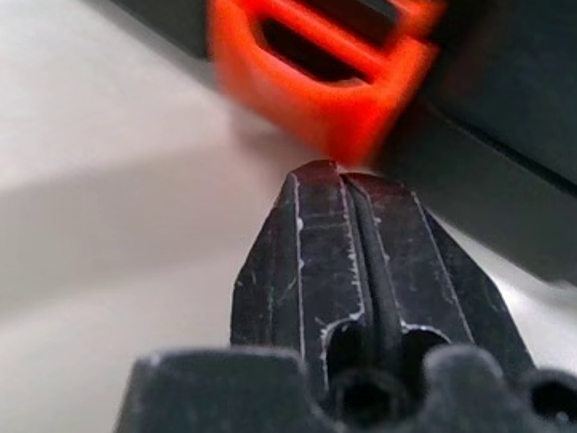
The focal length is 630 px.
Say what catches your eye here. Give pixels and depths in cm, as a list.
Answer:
- latch (320, 53): 8.5 cm

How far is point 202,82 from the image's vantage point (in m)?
0.118

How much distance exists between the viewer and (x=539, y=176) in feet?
0.285

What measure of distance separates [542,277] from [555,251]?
0.041ft

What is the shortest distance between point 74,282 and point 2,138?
28 mm

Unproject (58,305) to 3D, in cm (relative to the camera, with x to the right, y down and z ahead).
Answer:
(-3.4, 1.3, 9.5)

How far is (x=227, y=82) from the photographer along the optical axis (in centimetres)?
9.4

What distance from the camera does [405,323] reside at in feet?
0.205

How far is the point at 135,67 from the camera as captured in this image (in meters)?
0.116

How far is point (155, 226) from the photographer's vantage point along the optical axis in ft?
0.340

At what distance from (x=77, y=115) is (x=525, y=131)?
7.3 centimetres

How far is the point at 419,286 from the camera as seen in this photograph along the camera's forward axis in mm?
67

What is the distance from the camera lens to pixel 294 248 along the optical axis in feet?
0.236

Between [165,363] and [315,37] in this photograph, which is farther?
[315,37]

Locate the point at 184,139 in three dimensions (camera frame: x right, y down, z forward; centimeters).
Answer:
(-1.8, -1.4, 11.2)

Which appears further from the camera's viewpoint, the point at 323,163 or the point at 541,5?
the point at 323,163

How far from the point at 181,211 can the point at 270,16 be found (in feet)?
0.124
